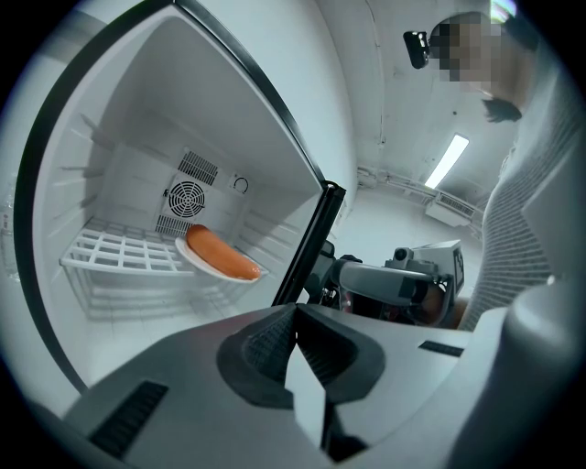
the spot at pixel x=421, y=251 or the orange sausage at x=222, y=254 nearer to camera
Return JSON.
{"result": "spot at pixel x=421, y=251"}
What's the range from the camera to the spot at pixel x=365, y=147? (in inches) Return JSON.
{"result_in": 87.0}
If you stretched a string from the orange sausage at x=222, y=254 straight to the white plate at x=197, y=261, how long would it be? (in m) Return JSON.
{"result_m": 0.043}
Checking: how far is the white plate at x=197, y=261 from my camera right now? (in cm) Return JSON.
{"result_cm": 19.4}
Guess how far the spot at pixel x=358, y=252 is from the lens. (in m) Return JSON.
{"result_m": 3.098}
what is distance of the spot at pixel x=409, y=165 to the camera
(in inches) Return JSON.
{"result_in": 81.5}
